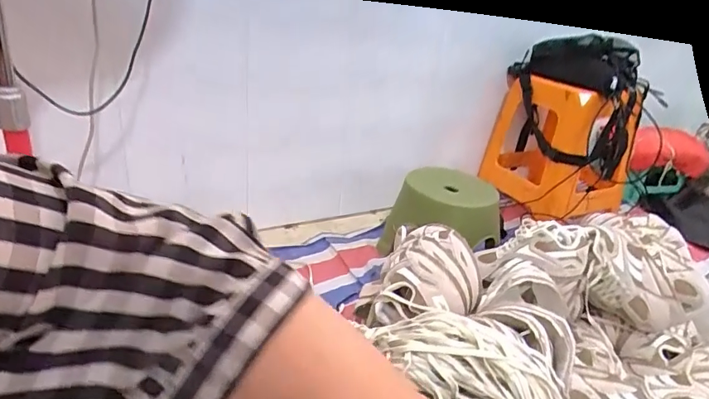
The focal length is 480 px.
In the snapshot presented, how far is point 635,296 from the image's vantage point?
37.37 inches

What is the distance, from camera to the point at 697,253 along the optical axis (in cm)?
159.9

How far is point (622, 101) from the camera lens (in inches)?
54.06

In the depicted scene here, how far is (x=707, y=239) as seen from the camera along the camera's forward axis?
1944mm

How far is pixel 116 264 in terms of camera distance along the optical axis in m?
0.20

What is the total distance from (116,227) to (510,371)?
49.6 centimetres

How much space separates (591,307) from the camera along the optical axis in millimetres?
1011

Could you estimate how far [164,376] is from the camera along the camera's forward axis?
0.22 meters

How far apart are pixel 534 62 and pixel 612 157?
0.38m

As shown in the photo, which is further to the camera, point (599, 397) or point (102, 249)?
point (599, 397)

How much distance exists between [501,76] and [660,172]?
801 mm

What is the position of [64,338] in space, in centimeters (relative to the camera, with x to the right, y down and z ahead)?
(-11.4, 5.5, 18.8)

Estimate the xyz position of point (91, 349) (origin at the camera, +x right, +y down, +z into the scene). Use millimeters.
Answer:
(-108, 62, 197)

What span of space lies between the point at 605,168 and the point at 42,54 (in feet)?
4.95

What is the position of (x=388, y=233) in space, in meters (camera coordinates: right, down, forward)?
(0.102, 0.102, 1.455)

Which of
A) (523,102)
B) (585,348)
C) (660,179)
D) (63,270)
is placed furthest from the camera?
(660,179)

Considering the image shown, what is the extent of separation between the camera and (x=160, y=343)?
0.675 ft

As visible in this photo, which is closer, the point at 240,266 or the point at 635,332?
the point at 240,266

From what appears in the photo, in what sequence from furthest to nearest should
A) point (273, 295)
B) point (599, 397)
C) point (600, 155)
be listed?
point (600, 155)
point (599, 397)
point (273, 295)

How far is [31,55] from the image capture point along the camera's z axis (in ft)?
3.26

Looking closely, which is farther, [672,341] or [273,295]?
[672,341]

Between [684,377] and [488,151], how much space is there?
97.9 cm

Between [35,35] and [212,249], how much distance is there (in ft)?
3.24
